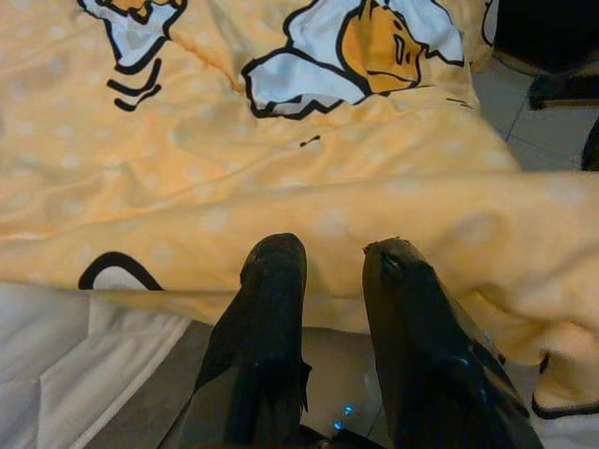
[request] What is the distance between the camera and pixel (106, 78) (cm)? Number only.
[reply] 29.1
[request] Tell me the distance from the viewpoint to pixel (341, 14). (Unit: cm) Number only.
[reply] 34.8
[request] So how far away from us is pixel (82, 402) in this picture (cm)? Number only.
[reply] 27.7
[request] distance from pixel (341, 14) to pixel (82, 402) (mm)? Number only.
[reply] 383
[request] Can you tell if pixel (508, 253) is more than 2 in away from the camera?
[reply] Yes.
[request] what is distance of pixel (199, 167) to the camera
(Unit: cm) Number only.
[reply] 23.9
